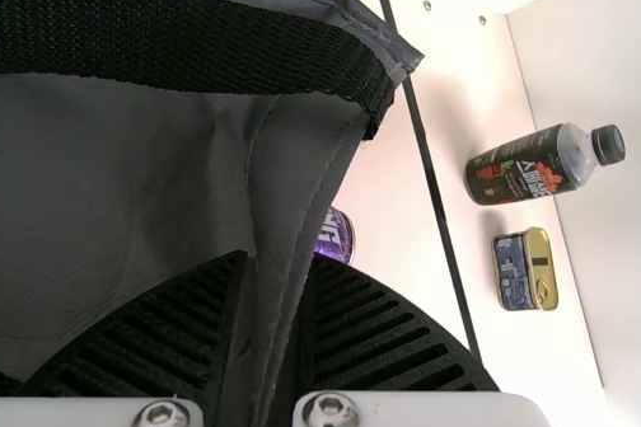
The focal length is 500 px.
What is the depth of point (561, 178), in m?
0.503
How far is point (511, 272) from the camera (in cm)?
58.2
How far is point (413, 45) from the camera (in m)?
0.585
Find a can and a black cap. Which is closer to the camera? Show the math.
Can: at (522, 256), depth ~ 57.4 cm
Black cap: at (607, 139), depth ~ 49.7 cm
Comparison: 49.7 < 57.4
Closer to the camera: black cap
